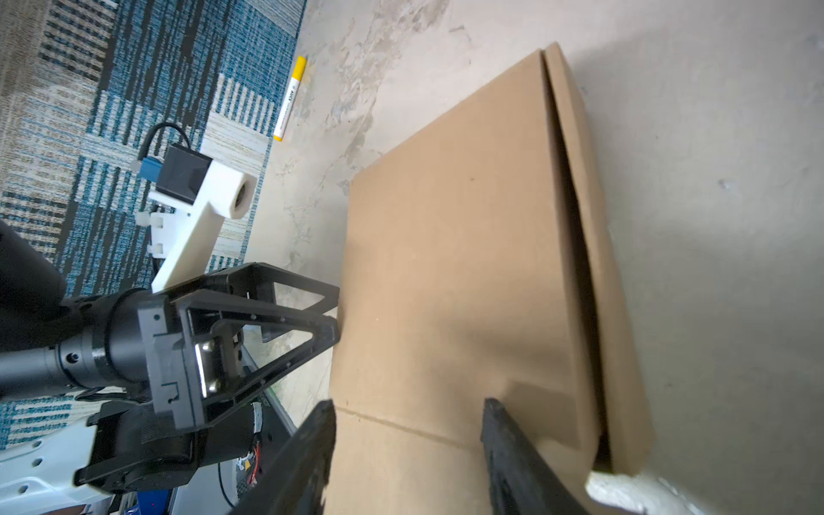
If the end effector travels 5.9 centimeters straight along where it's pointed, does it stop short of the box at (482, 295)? No.
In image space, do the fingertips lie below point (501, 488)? No.
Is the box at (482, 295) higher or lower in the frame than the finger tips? Higher.
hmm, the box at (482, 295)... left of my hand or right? right
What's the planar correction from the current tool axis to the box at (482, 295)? 3.0 centimeters right; 2.1 centimeters up.
